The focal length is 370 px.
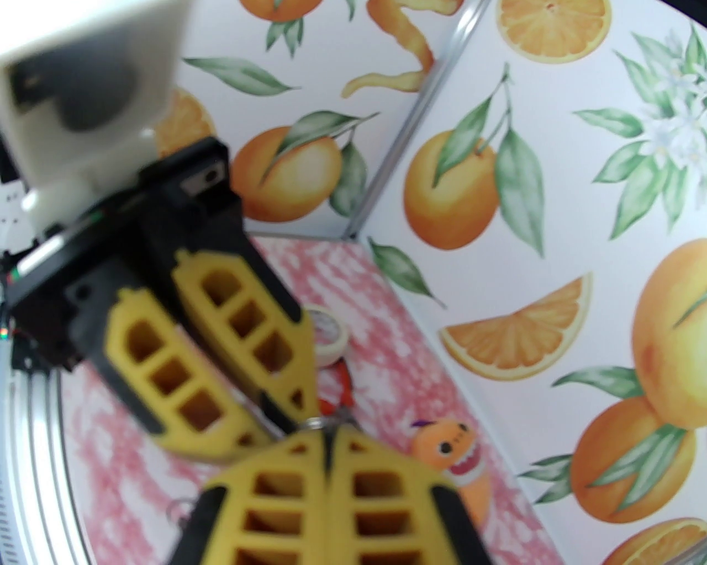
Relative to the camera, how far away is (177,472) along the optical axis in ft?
1.212

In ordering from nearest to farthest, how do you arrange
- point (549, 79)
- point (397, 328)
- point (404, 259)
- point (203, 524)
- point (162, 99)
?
point (203, 524), point (162, 99), point (549, 79), point (397, 328), point (404, 259)

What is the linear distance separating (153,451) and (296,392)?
0.401 metres

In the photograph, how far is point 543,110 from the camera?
22.53 inches

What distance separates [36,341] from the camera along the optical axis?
0.086 m

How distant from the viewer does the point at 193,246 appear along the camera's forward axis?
0.100 metres

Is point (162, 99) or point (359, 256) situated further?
point (359, 256)

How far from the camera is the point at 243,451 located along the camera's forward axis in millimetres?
84

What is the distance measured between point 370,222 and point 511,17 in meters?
0.665

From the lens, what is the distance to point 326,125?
779 millimetres

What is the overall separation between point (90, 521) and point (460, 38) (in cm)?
110.0

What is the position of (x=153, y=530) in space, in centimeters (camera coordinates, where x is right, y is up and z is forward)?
(-20.5, -30.3, 29.3)

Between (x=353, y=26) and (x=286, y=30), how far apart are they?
14.2 cm

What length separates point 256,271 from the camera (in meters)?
0.105

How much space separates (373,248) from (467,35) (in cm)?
61.1

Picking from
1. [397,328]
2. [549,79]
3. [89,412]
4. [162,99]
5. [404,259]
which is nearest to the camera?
[162,99]

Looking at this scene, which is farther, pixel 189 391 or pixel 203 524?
pixel 189 391

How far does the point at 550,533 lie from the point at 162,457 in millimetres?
710

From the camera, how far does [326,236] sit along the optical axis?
102.9 centimetres

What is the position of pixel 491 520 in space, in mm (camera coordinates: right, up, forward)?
(276, -436, 464)

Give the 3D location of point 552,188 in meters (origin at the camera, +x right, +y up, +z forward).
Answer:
(0.404, 0.143, 0.573)

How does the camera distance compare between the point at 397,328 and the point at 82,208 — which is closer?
the point at 82,208

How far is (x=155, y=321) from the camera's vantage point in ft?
0.286
